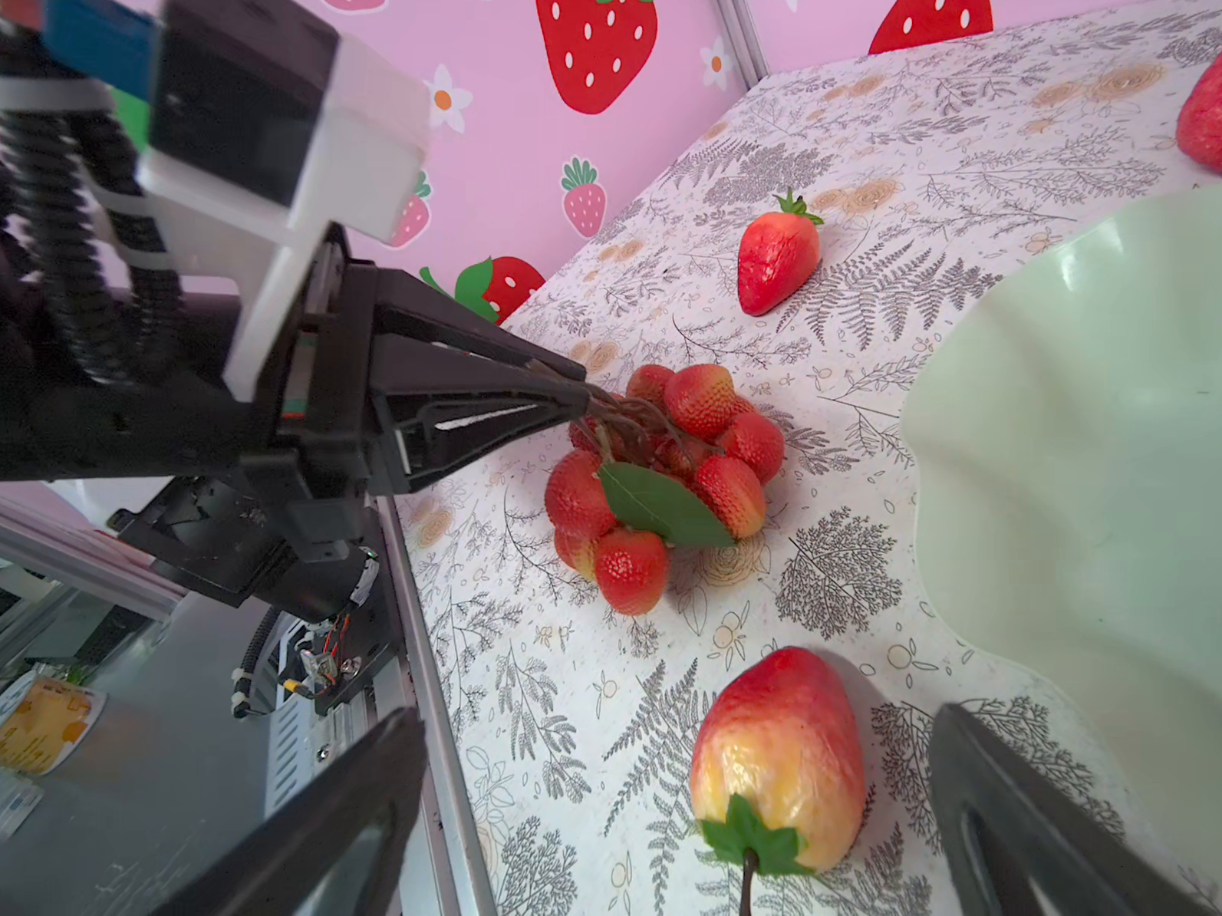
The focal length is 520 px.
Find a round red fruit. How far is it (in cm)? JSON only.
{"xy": [633, 562], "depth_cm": 23.4}
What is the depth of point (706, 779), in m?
0.173
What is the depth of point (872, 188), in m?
0.437
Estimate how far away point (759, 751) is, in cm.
16.7
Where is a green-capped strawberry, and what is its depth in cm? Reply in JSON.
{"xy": [775, 252], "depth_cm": 37.6}
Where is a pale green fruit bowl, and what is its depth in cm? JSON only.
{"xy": [1164, 412], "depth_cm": 21.0}
